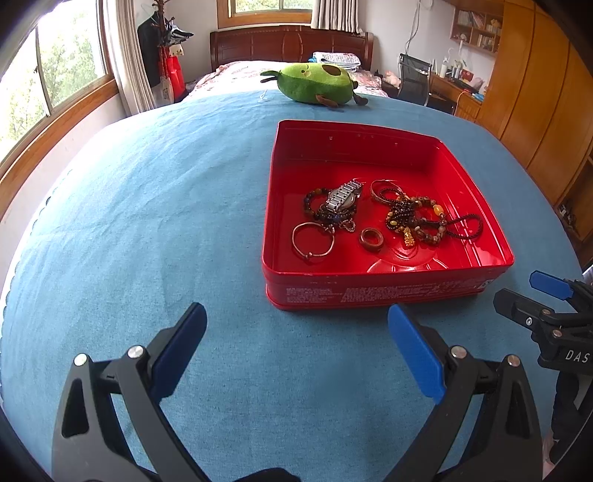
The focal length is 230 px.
Report the depth value at the red tin tray at (371, 293). Report lengths in mm. A rough figure will do.
=> 175 millimetres.
Seen from the camera, which is farther off, the green avocado plush toy at (315, 83) or the metal-link watch at (345, 195)?
=> The green avocado plush toy.
Estimate the camera's range to point (408, 325). Report lengths in mm. A rough figure will do.
=> 87 millimetres.
For this photo, is point (294, 237) or point (445, 178) closer to the camera?
=> Point (294, 237).
i need the depth for point (133, 165)
Report lengths in mm. A rough figure will do.
=> 337 millimetres.
